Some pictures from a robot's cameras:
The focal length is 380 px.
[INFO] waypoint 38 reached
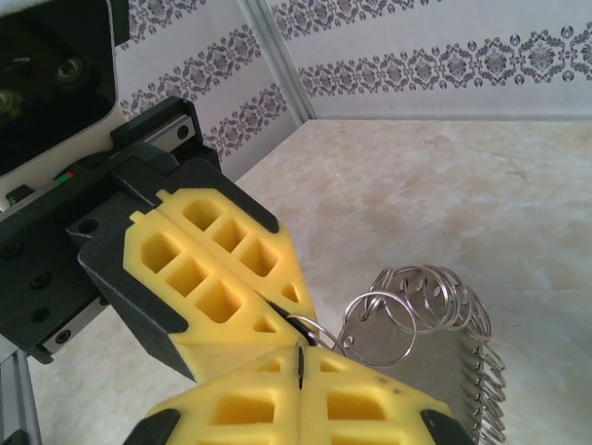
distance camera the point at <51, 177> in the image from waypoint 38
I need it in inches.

That's 5.3 inches.

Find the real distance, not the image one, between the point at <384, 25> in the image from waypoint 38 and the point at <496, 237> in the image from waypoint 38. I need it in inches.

Approximately 16.3 inches.

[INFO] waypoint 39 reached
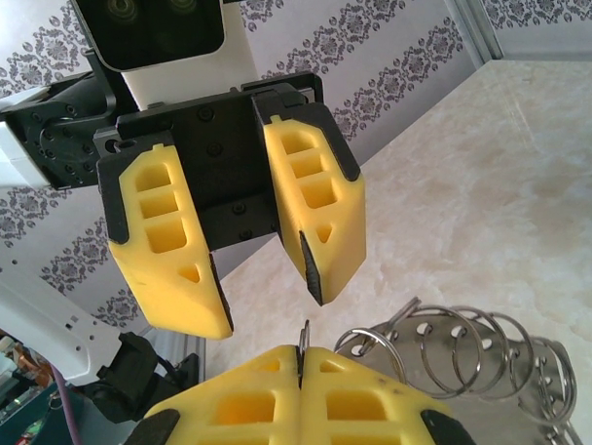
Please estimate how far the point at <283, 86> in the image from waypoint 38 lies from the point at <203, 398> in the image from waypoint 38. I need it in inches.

About 34.4 inches.

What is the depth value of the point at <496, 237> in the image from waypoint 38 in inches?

Depth: 15.6 inches.

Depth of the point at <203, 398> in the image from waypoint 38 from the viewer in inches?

Approximately 2.7 inches.

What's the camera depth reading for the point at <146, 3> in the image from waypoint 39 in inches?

Roughly 4.6 inches.

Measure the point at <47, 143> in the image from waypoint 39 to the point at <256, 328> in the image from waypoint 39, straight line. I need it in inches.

Estimated: 16.2 inches.

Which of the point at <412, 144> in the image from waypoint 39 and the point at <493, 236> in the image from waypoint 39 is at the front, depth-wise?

The point at <493, 236> in the image from waypoint 39.

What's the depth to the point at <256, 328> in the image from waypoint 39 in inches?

Close to 22.6 inches.

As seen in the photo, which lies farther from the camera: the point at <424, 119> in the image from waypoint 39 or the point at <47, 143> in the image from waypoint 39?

It's the point at <424, 119> in the image from waypoint 39.

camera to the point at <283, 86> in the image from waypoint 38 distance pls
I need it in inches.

34.3 inches or so.

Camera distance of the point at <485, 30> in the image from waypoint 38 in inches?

I'd say 20.5 inches.

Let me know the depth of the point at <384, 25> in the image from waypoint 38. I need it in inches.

Estimated at 24.6 inches.

